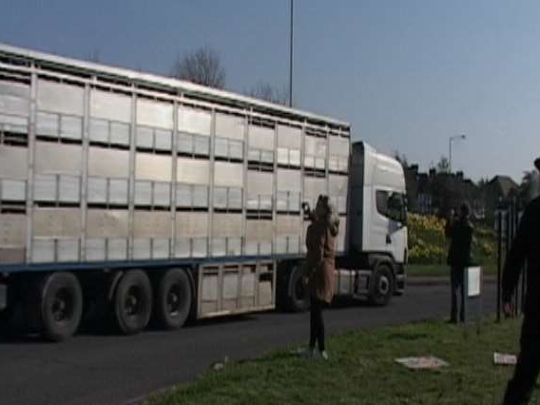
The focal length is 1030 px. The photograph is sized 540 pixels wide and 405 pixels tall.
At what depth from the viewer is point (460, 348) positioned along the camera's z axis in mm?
13896

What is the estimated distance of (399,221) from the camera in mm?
24778

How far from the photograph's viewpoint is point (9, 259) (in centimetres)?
1434

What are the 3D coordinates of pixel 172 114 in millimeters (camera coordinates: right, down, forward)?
(-1647, -1487, 17423)

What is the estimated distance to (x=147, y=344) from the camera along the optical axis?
15.7 m

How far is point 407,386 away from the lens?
35.2ft

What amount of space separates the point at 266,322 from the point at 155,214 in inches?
151

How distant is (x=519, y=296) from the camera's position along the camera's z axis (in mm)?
20605

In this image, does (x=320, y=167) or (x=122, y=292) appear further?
(x=320, y=167)

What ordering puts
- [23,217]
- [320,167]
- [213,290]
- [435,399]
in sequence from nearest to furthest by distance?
[435,399]
[23,217]
[213,290]
[320,167]

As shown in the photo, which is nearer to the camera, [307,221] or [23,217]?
[23,217]

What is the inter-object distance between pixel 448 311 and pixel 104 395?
1296cm

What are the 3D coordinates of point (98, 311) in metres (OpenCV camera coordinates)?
(-2.80, 1.78, 16.83)

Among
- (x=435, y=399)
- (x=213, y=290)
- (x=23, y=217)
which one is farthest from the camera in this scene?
(x=213, y=290)

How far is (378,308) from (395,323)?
4.43m

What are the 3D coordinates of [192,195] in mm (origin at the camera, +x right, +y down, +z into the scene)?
(-1350, -124, 17954)

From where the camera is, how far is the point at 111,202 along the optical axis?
16096 millimetres

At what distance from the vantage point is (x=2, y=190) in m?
14.1

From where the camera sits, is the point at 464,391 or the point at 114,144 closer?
the point at 464,391

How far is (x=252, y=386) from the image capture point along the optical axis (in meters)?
10.6

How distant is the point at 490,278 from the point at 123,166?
83.1 feet

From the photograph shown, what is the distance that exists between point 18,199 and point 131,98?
3022mm

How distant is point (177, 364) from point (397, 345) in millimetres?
3033
